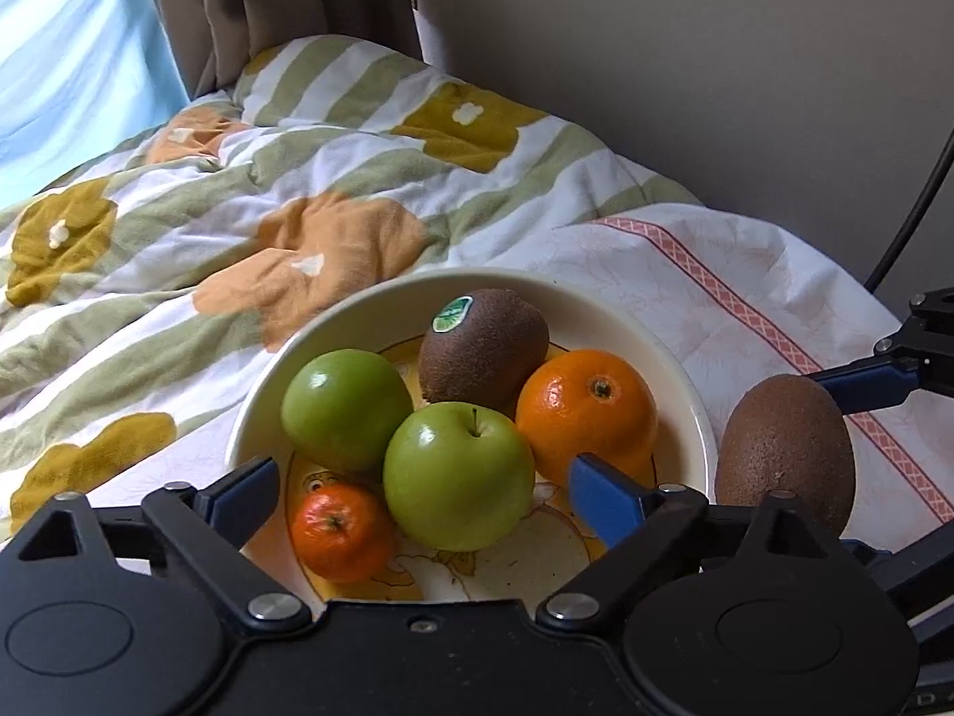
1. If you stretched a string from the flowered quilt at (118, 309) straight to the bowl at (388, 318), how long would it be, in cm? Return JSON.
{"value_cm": 50.4}
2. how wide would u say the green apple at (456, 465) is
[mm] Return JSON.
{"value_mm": 54}
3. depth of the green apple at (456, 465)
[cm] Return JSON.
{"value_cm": 16.5}
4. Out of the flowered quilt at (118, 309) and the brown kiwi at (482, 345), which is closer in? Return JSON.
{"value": "brown kiwi"}
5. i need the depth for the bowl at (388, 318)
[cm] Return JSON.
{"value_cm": 25.2}
